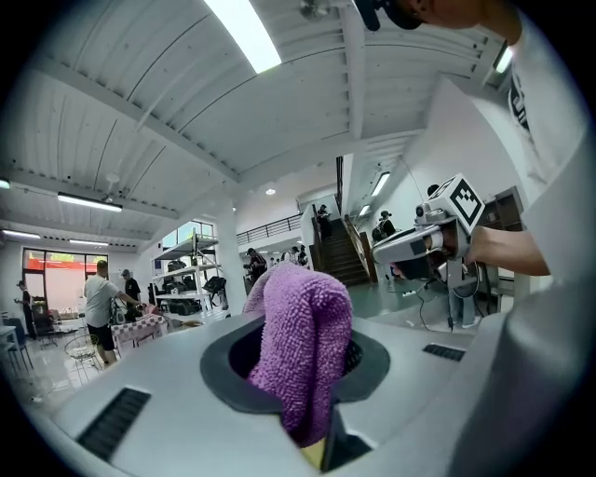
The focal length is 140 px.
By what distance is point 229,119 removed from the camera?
4.048 ft

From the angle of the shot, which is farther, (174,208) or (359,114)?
(174,208)

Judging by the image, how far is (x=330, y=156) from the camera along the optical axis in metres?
1.929

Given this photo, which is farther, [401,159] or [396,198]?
[396,198]

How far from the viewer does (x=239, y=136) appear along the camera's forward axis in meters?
1.513

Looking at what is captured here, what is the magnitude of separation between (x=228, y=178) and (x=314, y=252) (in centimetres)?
265.3

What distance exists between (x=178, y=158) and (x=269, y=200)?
21.831 feet

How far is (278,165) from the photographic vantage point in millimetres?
2033

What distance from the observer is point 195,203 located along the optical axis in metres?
2.540

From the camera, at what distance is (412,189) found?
8.270 feet

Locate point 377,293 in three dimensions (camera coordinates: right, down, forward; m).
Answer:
(1.578, 1.050, 2.373)

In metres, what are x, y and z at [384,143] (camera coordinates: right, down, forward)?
(1.649, -1.778, 2.057)

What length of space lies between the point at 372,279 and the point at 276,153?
3.459m

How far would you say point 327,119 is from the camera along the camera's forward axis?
4.982ft

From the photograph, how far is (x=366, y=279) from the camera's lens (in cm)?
339.7

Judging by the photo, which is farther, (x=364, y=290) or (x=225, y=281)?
(x=364, y=290)

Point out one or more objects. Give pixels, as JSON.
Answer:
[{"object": "cloth", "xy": [303, 350]}]

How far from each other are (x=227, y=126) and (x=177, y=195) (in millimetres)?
1797
